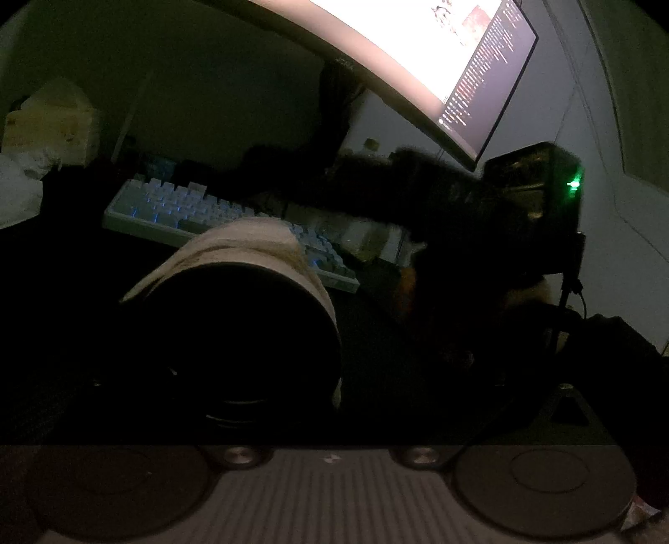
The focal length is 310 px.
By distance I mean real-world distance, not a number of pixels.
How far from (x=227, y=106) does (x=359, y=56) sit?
30.1 centimetres

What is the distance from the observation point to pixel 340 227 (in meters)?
0.741

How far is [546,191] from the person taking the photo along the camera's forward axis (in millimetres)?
131

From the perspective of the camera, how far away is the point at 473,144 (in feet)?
1.520

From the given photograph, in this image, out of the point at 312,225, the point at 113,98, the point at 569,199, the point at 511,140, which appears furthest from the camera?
the point at 511,140

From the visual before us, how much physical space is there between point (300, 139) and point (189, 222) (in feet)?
1.251

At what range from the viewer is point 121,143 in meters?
0.334

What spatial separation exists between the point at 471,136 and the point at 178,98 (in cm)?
52.8

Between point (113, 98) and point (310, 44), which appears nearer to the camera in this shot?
point (310, 44)

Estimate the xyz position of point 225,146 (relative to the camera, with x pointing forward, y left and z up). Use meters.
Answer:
(0.534, 0.200, 0.270)

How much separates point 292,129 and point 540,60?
103.5 centimetres

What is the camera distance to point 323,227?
2.368 ft

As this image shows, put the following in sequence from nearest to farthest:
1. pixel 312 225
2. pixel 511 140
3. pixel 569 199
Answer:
pixel 569 199, pixel 312 225, pixel 511 140

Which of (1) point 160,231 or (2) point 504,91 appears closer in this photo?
(1) point 160,231

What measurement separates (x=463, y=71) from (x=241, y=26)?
1.344 feet

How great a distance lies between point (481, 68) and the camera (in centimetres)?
38.0

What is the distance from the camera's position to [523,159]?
6.12 inches

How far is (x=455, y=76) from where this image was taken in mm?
374

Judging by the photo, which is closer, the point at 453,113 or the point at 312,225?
the point at 453,113

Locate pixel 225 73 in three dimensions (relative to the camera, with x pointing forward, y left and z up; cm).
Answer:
(45.7, 19.5, 39.9)

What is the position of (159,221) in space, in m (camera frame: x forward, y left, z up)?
(0.274, 0.169, 0.066)

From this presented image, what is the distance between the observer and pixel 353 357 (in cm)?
27.4

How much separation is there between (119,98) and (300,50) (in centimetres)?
35.7
